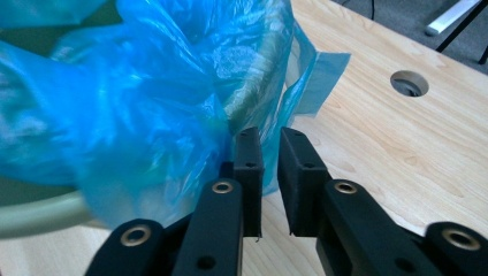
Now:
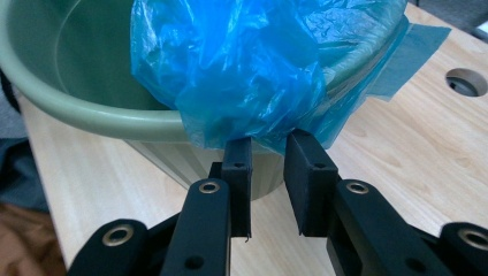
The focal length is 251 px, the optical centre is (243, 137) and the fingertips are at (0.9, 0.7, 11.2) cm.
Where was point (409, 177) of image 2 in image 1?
[363, 181]
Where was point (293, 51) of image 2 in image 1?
[185, 93]
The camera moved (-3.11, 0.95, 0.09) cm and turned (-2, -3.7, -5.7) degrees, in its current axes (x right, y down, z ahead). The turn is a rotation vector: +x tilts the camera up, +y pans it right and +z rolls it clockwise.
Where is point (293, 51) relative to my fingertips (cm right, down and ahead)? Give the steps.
Same point in image 1: (185, 93)
Lens distortion: small
Corrected for the turn = (185, 93) rotated by (2, 3.7, 5.7) degrees = (207, 80)
Parallax in x = 207 − 293 = -86 px
Pixels from centre = 207 − 243 = -36 px
Depth = (focal length × move right − pixels from centre × move ahead) / parallax = (251 × (-3.11) − (-36) × 0.09) / (-86) = (-780.61 − (-3.24)) / (-86) = -777.37 / (-86) = 9.0 cm
Right of the camera = (x − centre x) × depth / focal length = (293 − 243) × 9.0 / 251 = 1.8 cm
Down from the camera = (y − centre y) × depth / focal length = (51 − 137) × 9.0 / 251 = -3.1 cm
From the fingertips = (right, down, depth) − fingertips = (1.8, -3.1, 9.0) − (0.9, 0.7, 11.2) = (0.9, -3.8, -2.2) cm
If I closed now, would that point be between the fingertips? no
